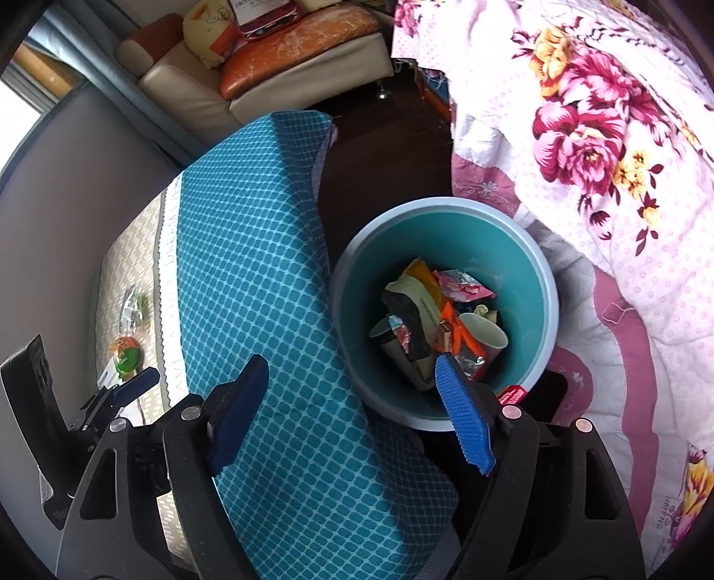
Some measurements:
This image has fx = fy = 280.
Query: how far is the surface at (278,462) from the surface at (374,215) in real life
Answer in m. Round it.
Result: Just about 0.77 metres.
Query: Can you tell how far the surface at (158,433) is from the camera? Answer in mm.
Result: I'd estimate 61 millimetres.
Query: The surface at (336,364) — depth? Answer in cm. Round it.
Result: Around 21 centimetres.
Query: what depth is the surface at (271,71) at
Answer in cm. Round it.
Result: That's 71 centimetres.
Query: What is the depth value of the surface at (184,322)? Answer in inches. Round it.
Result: 11 inches or so.
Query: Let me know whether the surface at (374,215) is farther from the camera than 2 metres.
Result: No.
